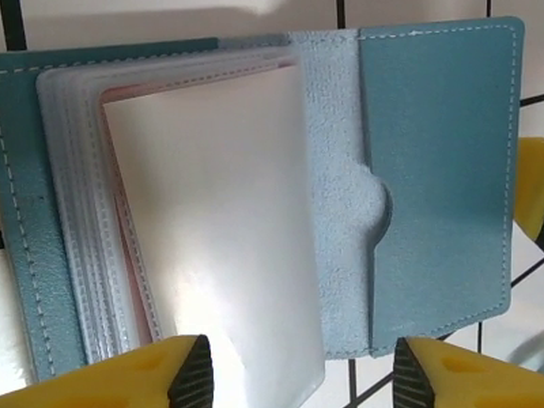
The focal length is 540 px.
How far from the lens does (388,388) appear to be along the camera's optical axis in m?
0.226

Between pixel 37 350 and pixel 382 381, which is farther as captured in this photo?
pixel 382 381

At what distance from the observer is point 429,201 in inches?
6.48

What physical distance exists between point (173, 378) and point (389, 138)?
10.1cm

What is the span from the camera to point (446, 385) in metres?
0.072

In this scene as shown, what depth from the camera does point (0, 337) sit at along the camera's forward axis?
118 millimetres

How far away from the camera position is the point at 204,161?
12.0cm

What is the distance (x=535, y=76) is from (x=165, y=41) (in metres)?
0.219

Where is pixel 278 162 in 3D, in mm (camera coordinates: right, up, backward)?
(2, 11, -137)

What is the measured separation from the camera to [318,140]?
151 millimetres

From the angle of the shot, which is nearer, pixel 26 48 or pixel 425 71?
pixel 26 48

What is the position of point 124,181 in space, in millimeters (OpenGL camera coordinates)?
(-30, 5, -111)

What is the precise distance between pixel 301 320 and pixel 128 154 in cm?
7.1

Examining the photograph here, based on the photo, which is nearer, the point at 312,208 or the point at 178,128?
the point at 178,128

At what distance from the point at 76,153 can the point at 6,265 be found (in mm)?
29

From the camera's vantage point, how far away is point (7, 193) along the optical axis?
0.366ft

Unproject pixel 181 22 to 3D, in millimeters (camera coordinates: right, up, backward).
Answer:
(-23, 45, -132)

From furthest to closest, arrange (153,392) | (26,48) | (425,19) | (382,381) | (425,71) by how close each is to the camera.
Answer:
1. (382,381)
2. (425,19)
3. (425,71)
4. (26,48)
5. (153,392)

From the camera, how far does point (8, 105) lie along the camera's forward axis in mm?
108

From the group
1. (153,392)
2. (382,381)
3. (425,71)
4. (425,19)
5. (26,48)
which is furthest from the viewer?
(382,381)

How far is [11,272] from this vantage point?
11.7 cm

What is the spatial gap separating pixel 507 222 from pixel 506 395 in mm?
118

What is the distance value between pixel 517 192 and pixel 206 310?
11.8 cm
